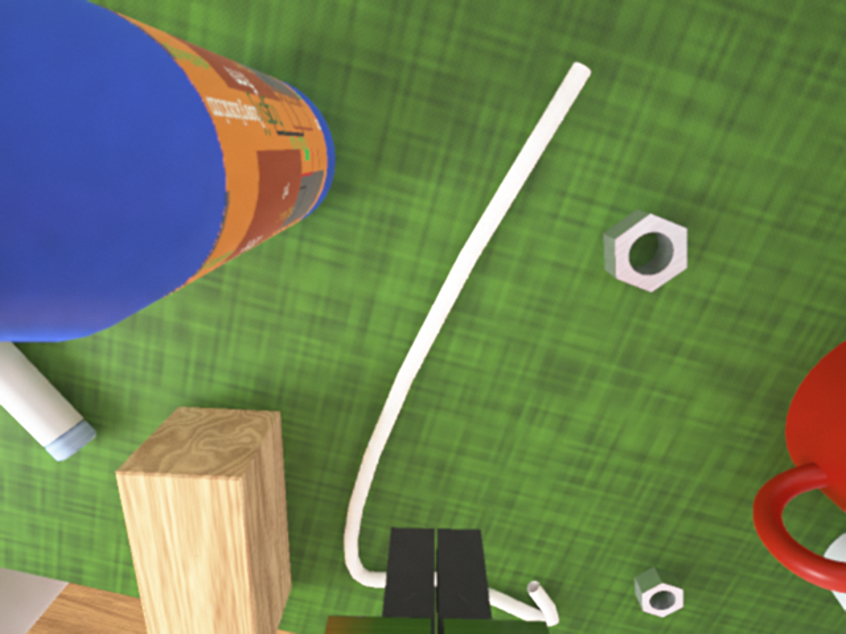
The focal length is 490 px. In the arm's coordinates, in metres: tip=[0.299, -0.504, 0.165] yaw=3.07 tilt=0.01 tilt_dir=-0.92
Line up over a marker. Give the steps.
Marker: pixel (40, 406)
Going straight down, the gripper lands at: (435, 387)
Gap right in the picture ≈ -0.166 m
Gap up in the picture ≈ -0.005 m
Picture right, in the arm's axes = (cos(yaw), sin(yaw)) = (cos(3.07), sin(3.07)) = (-0.997, 0.072)
Picture up, in the arm's axes = (-sin(yaw), cos(yaw)) = (-0.072, -0.997)
Move = gap right · picture right + gap up · picture up = -0.166 · (-0.997, 0.072) + (-0.005) · (-0.072, -0.997) = (0.166, -0.007) m
Goal = tip + move = (0.299, -0.504) + (0.166, -0.007) = (0.465, -0.511) m
Length of the move = √(0.166² + (-0.007)²) = 0.166 m
Lined up before the move (within 0.02 m)? 0.166 ≥ 0.02, so no
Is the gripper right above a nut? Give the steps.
Nut: pixel (664, 255)
Going straight down, the gripper lands at: (435, 387)
Gap right in the picture ≈ 0.087 m
Gap up in the picture ≈ 0.063 m
Picture right, in the arm's axes = (cos(yaw), sin(yaw)) = (cos(3.07), sin(3.07)) = (-0.997, 0.072)
Picture up, in the arm's axes = (-sin(yaw), cos(yaw)) = (-0.072, -0.997)
Move = gap right · picture right + gap up · picture up = 0.087 · (-0.997, 0.072) + 0.063 · (-0.072, -0.997) = (-0.091, -0.057) m
Goal = tip + move = (0.299, -0.504) + (-0.091, -0.057) = (0.208, -0.561) m
Length of the move = √((-0.091)² + (-0.057)²) = 0.107 m
Lined up (within 0.02 m)? 0.107 ≥ 0.02, so no
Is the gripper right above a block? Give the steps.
Block: pixel (209, 522)
Going straight down, the gripper lands at: (435, 387)
Gap right in the picture ≈ -0.084 m
Gap up in the picture ≈ -0.033 m
Picture right, in the arm's axes = (cos(yaw), sin(yaw)) = (cos(3.07), sin(3.07)) = (-0.997, 0.072)
Picture up, in the arm's axes = (-sin(yaw), cos(yaw)) = (-0.072, -0.997)
Move = gap right · picture right + gap up · picture up = -0.084 · (-0.997, 0.072) + (-0.033) · (-0.072, -0.997) = (0.086, 0.027) m
Goal = tip + move = (0.299, -0.504) + (0.086, 0.027) = (0.385, -0.477) m
Length of the move = √(0.086² + 0.027²) = 0.090 m
Lined up (within 0.02 m)? 0.090 ≥ 0.02, so no
